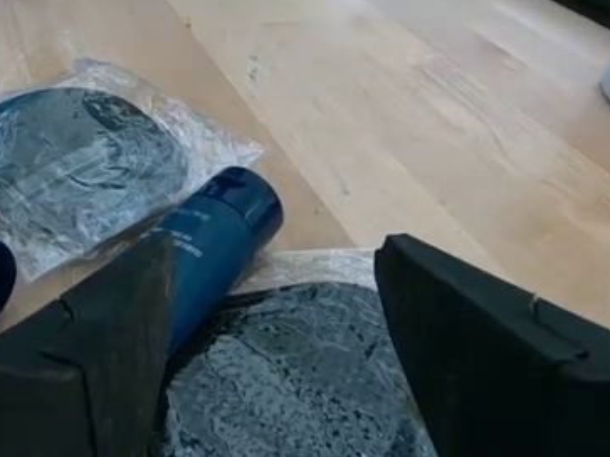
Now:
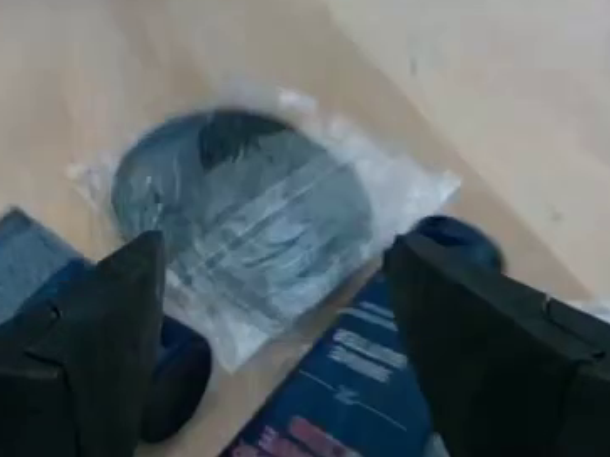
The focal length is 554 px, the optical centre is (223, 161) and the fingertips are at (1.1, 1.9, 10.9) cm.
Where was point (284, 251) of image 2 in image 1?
[99, 190]
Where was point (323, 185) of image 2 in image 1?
[144, 144]
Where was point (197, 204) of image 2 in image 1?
[28, 152]
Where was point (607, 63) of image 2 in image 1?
[410, 86]
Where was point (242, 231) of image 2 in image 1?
[64, 173]
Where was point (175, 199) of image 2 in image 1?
[9, 149]
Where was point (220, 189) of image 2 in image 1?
[52, 141]
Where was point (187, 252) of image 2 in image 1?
[10, 189]
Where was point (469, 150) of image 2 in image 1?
[285, 139]
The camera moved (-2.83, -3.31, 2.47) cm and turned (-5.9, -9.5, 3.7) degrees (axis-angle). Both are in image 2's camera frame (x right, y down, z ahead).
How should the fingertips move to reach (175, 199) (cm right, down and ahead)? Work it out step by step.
In image 1: (9, 149)
Lens distortion: small
Without the rotation = (9, 149) rotated by (5.9, 9.5, -3.7) degrees = (106, 104)
Parallax in y = 104 − 199 = -95 px
Pixels from centre = 104 − 161 = -57 px
Depth = (focal length × move down − pixels from centre × move ahead) / parallax = (554 × (-3.31) − (-57) × 2.47) / (-95) = (-1833.74 − (-140.79)) / (-95) = -1692.95 / (-95) = 17.8 cm
Right of the camera = (x − centre x) × depth / focal length = (175 − 223) × 17.8 / 554 = -1.5 cm
Down from the camera = (y − centre y) × depth / focal length = (199 − 161) × 17.8 / 554 = 1.2 cm
From the fingertips = (right, down, depth) − fingertips = (-1.5, 1.2, 17.8) − (1.1, 1.9, 10.9) = (-2.6, -0.7, 6.9) cm
Would closing now pinch that exact spot? no
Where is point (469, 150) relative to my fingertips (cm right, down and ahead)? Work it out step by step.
In image 1: (285, 139)
Lens distortion: small
Without the rotation = (285, 139) rotated by (5.9, 9.5, -3.7) degrees = (378, 72)
Parallax in x = 378 − 469 = -91 px
Pixels from centre = 378 − 223 = 155 px
Depth = (focal length × move right − pixels from centre × move ahead) / parallax = (554 × (-2.83) − 155 × 2.47) / (-91) = (-1567.82 − 382.85) / (-91) = -1950.67 / (-91) = 21.4 cm
Right of the camera = (x − centre x) × depth / focal length = (469 − 223) × 21.4 / 554 = 9.5 cm
Down from the camera = (y − centre y) × depth / focal length = (150 − 161) × 21.4 / 554 = -0.4 cm
From the fingertips = (right, down, depth) − fingertips = (9.5, -0.4, 21.4) − (1.1, 1.9, 10.9) = (8.4, -2.3, 10.5) cm
Would closing now pinch that exact spot? no
